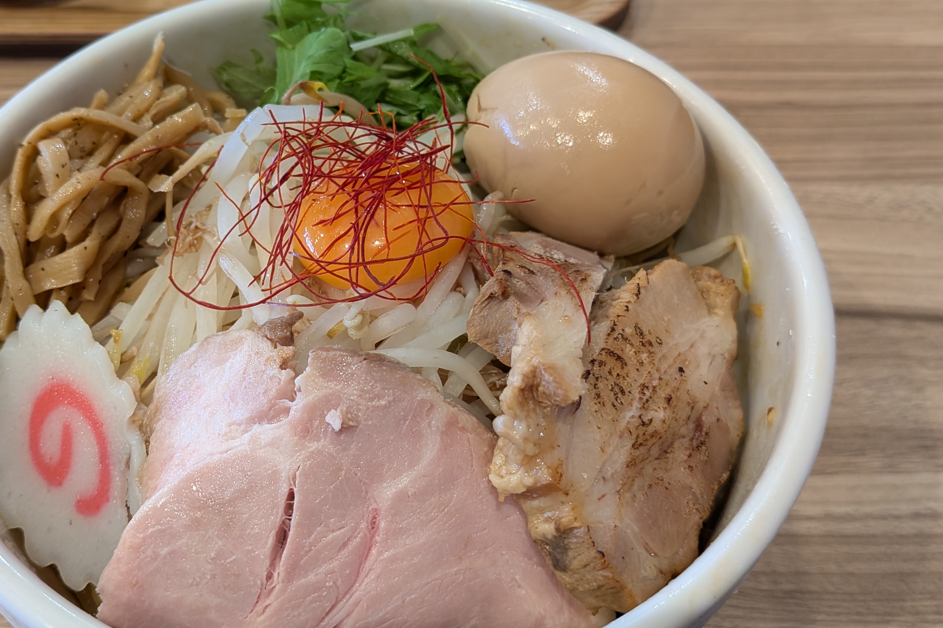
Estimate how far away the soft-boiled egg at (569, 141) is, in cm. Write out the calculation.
Endpoints: (465, 156), (705, 157)
Physical size: about 5.7 cm
Size in the image = sqrt((705 - 465)^2 + (157 - 156)^2) = 240 px
Focal length: about 920 px
Distance from the camera = focal length * physical size / size in the image = 920 * 5.7 / 240 = 21.9 cm
